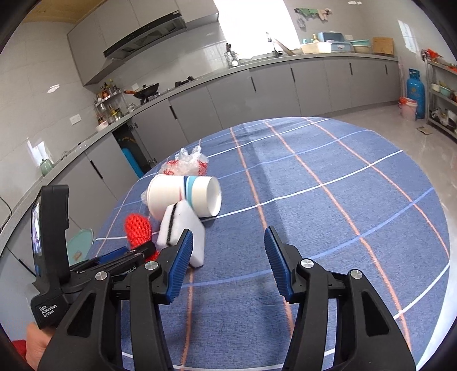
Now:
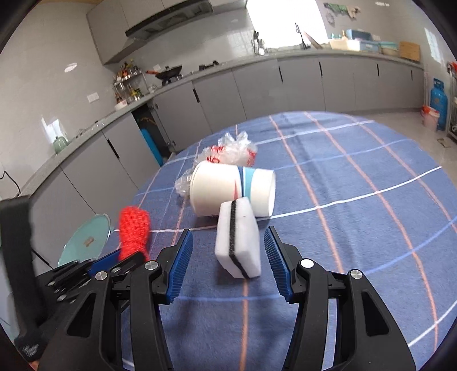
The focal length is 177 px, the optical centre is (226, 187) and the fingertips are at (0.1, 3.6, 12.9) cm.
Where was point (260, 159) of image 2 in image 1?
[216, 168]
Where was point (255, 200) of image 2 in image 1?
[196, 202]
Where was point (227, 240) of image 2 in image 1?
[166, 234]
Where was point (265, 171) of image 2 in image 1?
[205, 178]
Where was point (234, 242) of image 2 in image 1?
[170, 235]
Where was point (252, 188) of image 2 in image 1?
[192, 193]
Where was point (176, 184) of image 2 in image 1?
[142, 196]
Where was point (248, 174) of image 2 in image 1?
[190, 182]
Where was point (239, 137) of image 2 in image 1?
[193, 150]
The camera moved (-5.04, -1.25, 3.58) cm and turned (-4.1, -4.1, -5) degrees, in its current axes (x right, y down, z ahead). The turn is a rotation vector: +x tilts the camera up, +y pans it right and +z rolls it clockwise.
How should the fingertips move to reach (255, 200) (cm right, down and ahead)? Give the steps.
Same point in image 1: (196, 202)
Lens distortion: small
Without the rotation = (196, 202) rotated by (4.1, 4.1, 5) degrees = (208, 187)
Parallax in x = 208 - 255 = -47 px
Pixels from centre = 208 - 226 = -18 px
Depth = (focal length × move right - pixels from centre × move ahead) / parallax = (177 × (-5.04) - (-18) × 3.58) / (-47) = (-892.08 - (-64.44)) / (-47) = -827.64 / (-47) = 17.6 cm
Right of the camera = (x - centre x) × depth / focal length = (255 - 226) × 17.6 / 177 = 2.9 cm
Down from the camera = (y - centre y) × depth / focal length = (200 - 187) × 17.6 / 177 = 1.3 cm
Offset = (right, down, depth) - fingertips = (2.9, 1.3, 17.6) - (0.1, 3.6, 12.9) = (2.8, -2.3, 4.7) cm
Would the fingertips close on that exact spot? no
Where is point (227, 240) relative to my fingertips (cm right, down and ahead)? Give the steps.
Same point in image 1: (166, 234)
Lens distortion: too large to triangulate
Depth ≈ 13.1 cm
Right of the camera ≈ 0.1 cm
Down from the camera ≈ 4.1 cm
Offset = (right, down, depth) - fingertips = (0.1, 4.1, 13.1) - (0.1, 3.6, 12.9) = (0.0, 0.5, 0.2) cm
Would the fingertips close on that exact spot? yes
